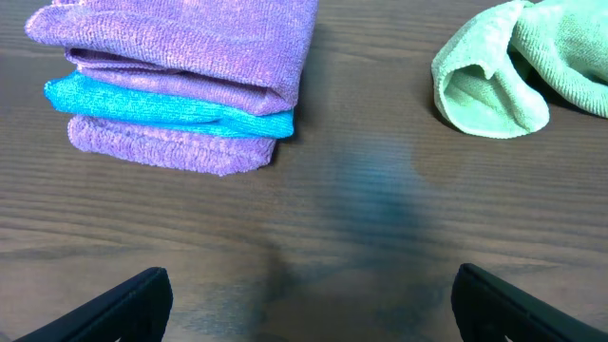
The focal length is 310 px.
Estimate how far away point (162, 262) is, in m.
0.189
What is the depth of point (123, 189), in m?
0.217
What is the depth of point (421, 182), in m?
0.214
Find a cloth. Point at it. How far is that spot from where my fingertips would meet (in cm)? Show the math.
Where the fingertips would meet: pixel (303, 280), depth ≈ 9.5 cm
Cloth: pixel (212, 50), depth ≈ 16.1 cm
Forward = object depth - fingertip depth = 16.1 - 9.5 = 6.6 cm
Right of the fingertips ≈ -4.9 cm
Down from the fingertips ≈ -9.7 cm
Straight-line distance = √(forward² + right² + down²) = √(6.6² + (-4.9)² + (-9.7)²) = 12.7 cm
